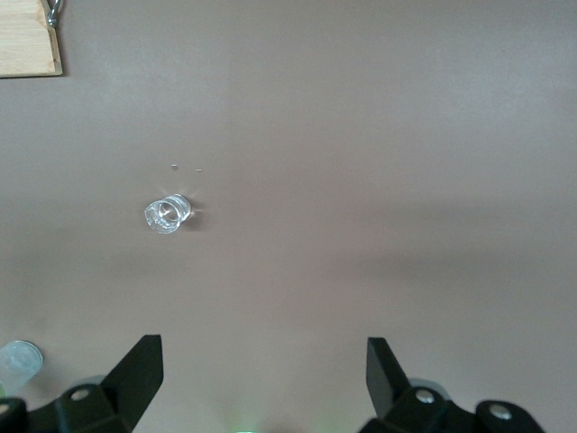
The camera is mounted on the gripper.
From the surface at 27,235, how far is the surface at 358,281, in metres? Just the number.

0.545

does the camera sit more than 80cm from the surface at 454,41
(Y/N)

N

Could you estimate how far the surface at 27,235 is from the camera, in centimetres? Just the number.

56.1

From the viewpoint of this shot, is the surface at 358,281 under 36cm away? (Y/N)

N

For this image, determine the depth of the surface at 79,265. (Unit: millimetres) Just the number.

573

